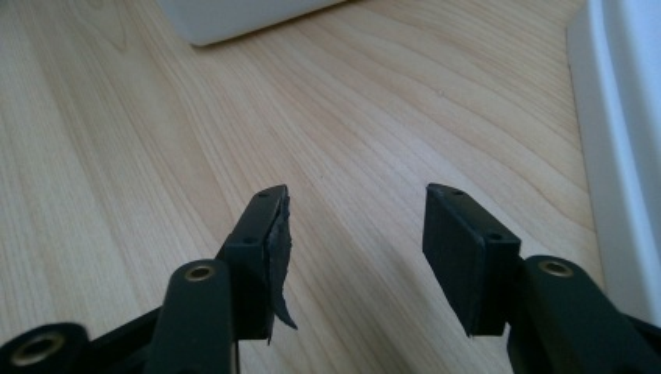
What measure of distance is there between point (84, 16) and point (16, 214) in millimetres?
132

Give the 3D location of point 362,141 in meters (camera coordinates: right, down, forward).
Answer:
(0.014, -0.020, 0.147)

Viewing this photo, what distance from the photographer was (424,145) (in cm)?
14.3

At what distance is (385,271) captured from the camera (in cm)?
12.1

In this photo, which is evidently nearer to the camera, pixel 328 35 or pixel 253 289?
pixel 253 289

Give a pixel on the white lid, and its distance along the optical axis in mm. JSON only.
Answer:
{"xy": [632, 156], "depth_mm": 115}

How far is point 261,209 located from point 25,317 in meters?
0.11

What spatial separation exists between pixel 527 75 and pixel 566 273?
124mm

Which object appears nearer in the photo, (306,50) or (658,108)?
(658,108)

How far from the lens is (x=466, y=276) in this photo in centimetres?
7.4

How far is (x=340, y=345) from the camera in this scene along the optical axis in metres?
0.11

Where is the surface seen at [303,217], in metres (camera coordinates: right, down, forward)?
(-0.010, 0.012, 0.133)

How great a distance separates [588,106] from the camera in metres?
0.14

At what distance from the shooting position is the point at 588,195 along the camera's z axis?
12.8cm

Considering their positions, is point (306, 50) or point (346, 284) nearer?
point (346, 284)

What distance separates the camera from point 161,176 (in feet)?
0.48

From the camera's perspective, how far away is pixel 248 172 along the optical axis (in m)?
0.14

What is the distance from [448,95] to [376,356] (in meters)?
0.11
